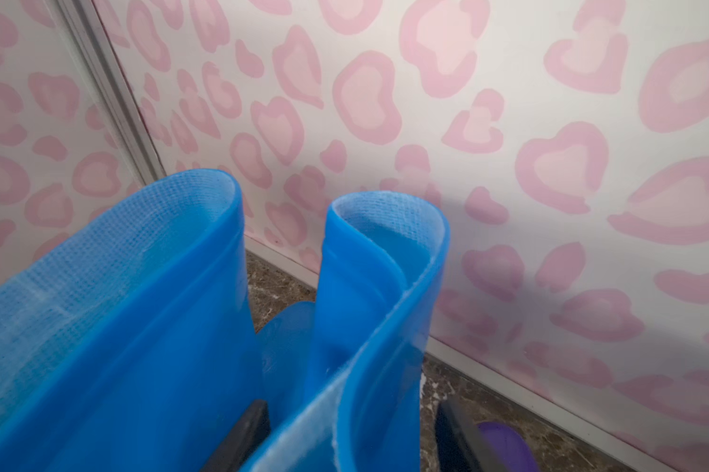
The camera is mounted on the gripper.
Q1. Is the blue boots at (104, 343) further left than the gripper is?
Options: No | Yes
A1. Yes

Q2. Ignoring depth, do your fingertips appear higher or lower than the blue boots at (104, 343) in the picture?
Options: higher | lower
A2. lower

